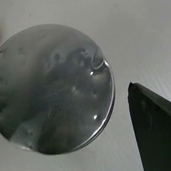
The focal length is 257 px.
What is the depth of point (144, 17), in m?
0.27
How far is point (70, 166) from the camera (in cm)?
24.1
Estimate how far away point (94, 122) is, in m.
0.11
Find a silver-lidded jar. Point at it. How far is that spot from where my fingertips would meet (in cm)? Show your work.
Where the fingertips would meet: at (54, 90), depth ≈ 14.9 cm
Silver-lidded jar: at (48, 76), depth ≈ 11.1 cm
Ahead = object depth - fingertip depth = 11.1 - 14.9 = -3.8 cm
Right of the fingertips ≈ -0.1 cm
Down from the fingertips ≈ -1.1 cm
Total distance = √(ahead² + right² + down²) = √((-3.8)² + (-0.1)² + (-1.1)²) = 4.0 cm
